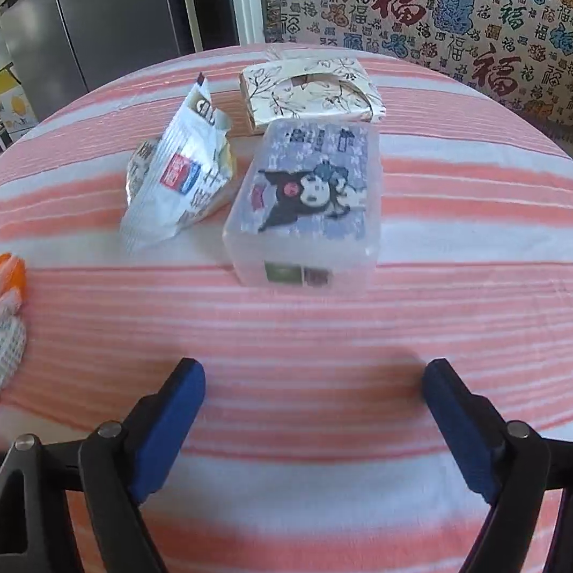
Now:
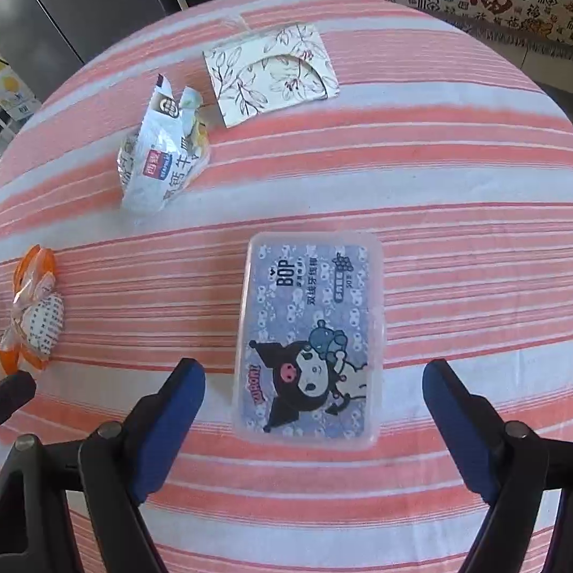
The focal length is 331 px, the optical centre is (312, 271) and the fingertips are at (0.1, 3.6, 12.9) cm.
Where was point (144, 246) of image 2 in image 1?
[140, 280]
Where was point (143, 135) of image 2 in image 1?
[169, 136]
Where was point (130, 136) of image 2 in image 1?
[149, 142]
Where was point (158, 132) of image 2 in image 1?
[189, 135]
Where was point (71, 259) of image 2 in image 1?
[47, 282]
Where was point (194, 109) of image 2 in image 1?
[224, 132]
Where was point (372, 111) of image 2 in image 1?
[417, 162]
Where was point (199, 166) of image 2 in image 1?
[227, 192]
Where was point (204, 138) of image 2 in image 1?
[234, 163]
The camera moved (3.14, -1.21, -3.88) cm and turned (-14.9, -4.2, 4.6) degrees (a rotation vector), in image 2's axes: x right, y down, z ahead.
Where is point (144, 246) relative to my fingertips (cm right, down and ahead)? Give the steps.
In image 1: (140, 280)
Lens distortion: too large to triangulate
Estimated depth ≈ 18.5 cm
Right of the camera ≈ -10.4 cm
Down from the camera ≈ -1.5 cm
From the fingertips = (right, down, depth) − fingertips = (-10.4, -1.5, 18.5) − (0.1, 3.6, 12.9) = (-10.5, -5.1, 5.6) cm
Between the fingers? no
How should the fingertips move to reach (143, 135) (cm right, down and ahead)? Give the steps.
In image 1: (169, 136)
Lens distortion: too large to triangulate
Estimated depth ≈ 14.8 cm
Right of the camera ≈ -9.0 cm
Down from the camera ≈ -7.2 cm
From the fingertips = (right, down, depth) − fingertips = (-9.0, -7.2, 14.8) − (0.1, 3.6, 12.9) = (-9.1, -10.8, 1.9) cm
Between the fingers? no
